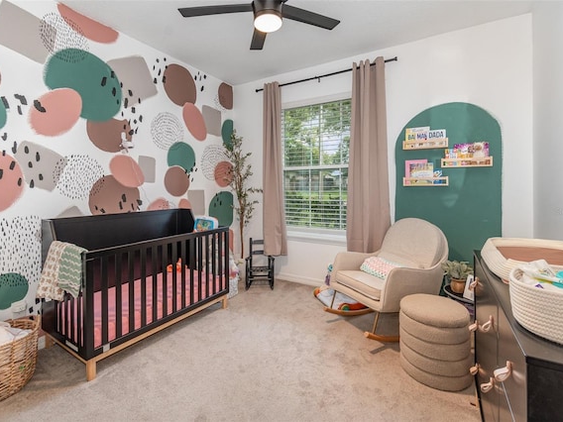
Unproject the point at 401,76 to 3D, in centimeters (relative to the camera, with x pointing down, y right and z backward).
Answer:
(-135, 121, -288)

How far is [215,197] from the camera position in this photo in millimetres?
3633

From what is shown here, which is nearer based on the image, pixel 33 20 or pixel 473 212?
pixel 33 20

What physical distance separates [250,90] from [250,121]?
1.34 feet

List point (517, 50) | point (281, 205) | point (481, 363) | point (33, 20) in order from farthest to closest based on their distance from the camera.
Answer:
1. point (281, 205)
2. point (517, 50)
3. point (33, 20)
4. point (481, 363)

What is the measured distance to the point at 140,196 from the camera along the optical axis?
2751mm

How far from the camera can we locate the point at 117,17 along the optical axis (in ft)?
7.61

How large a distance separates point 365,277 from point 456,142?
60.2 inches

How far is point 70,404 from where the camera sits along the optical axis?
149 cm

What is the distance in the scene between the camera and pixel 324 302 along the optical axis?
2854mm

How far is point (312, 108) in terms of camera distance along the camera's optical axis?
3.44 meters

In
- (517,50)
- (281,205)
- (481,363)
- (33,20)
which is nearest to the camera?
(481,363)

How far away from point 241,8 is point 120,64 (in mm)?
1391

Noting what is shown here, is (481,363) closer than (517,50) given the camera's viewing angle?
Yes

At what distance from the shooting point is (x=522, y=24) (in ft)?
7.92

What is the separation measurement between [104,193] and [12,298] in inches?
38.8

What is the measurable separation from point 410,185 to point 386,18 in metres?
1.50

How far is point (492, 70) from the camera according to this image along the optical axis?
8.29 feet

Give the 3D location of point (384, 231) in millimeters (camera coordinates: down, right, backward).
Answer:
(205, 1033, -2889)

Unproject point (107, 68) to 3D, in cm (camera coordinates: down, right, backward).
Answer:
(-125, -153, -245)

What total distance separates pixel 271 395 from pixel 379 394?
0.61 m

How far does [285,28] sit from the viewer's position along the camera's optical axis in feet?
8.32

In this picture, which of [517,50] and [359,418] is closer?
[359,418]
